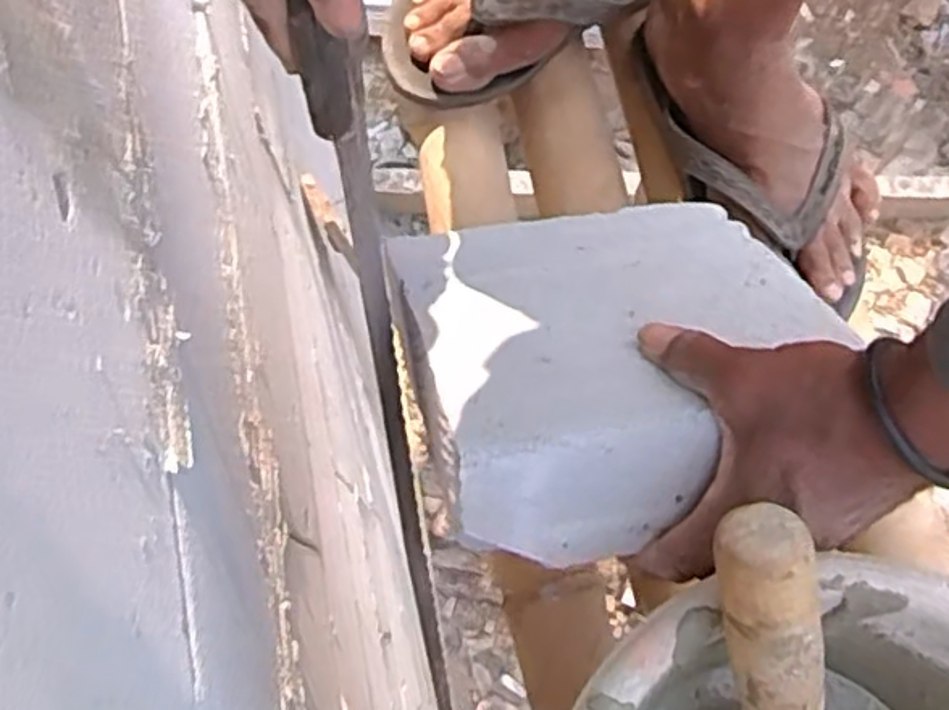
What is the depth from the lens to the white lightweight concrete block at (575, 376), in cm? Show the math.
Opposite edges: (409, 346), (861, 343)
Physical size parallel to the image plane: about 22.8 cm
Size in the image = sqrt((861 - 409)^2 + (346 - 343)^2) = 452 px
Focal length: about 930 px
Distance from the camera = focal length * physical size / size in the image = 930 * 22.8 / 452 = 46.9 cm
